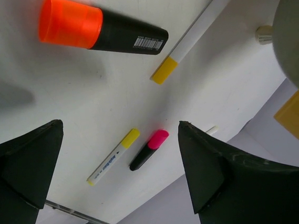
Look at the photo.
How far ahead of the fingertips, along the approach axis, is the white pen @ 199,27?
A: 3.9 inches B: 2.1 inches C: 1.1 inches D: 0.6 inches

A: 3.9 inches

what sideways move puts the gripper in line with the white pen @ 199,27?
A: right: 2.9 inches B: left: 2.9 inches

A: right: 2.9 inches

